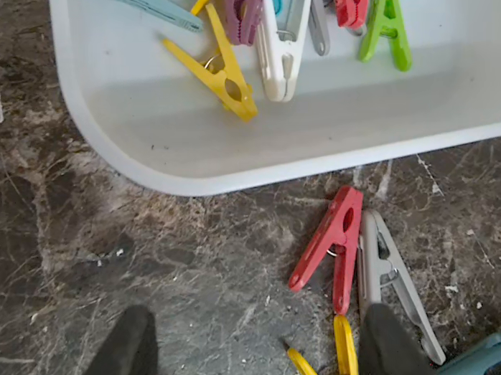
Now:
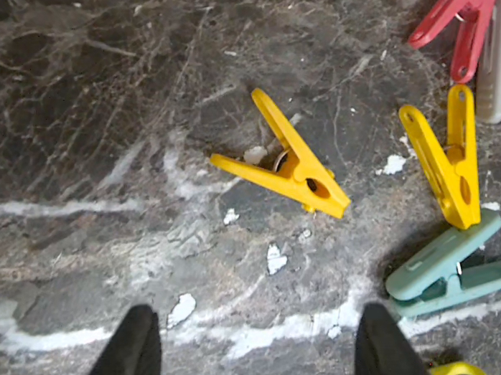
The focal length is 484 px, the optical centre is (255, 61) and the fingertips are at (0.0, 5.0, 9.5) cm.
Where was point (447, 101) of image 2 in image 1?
[333, 331]
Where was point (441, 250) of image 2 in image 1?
out of view
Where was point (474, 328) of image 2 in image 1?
out of view
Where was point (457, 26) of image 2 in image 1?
[331, 259]
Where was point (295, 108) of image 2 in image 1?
[188, 373]
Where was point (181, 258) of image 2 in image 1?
out of view
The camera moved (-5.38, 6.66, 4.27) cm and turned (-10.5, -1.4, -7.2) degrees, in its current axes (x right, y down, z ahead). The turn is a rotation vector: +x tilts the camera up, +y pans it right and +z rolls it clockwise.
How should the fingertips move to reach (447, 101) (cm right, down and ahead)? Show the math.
Match in image 1: (333, 331)
Lens distortion: small
With the camera's turn undone = (333, 331) rotated by (10.5, 1.4, 7.2) degrees = (312, 233)
Disparity in x = 312 - 447 = -135 px
Pixels from centre = 312 - 255 = 57 px
Depth = (focal length * move right - pixels from centre * move ahead) / disparity = (484 * (-5.38) - 57 * 4.27) / (-135) = (-2603.92 - 243.39) / (-135) = -2847.31 / (-135) = 21.1 cm
Right of the camera ~ 8.4 cm
Down from the camera ~ 1.6 cm
From the fingertips = (right, down, depth) - fingertips = (8.4, 1.6, 21.1) - (0.0, 5.0, 9.5) = (8.4, -3.4, 11.6) cm
If I closed now, would that point be between the fingertips? no
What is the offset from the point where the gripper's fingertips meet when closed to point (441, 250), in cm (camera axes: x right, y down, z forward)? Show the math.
Match in image 1: out of view, so can't triangulate
Depth by eye ~ 20.1 cm
Right of the camera ~ 7.8 cm
Down from the camera ~ 7.4 cm
From the fingertips = (right, down, depth) - fingertips = (7.8, 7.4, 20.1) - (0.0, 5.0, 9.5) = (7.8, 2.4, 10.6) cm
If I closed now, would that point be between the fingertips? no
